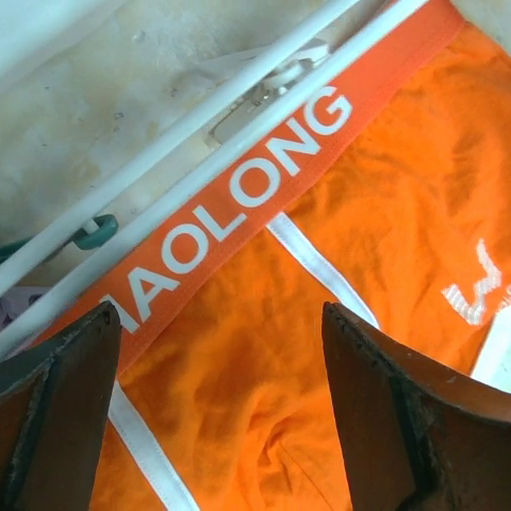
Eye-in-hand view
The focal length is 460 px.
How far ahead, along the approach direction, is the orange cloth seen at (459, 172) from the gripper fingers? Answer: About 3.2 inches.
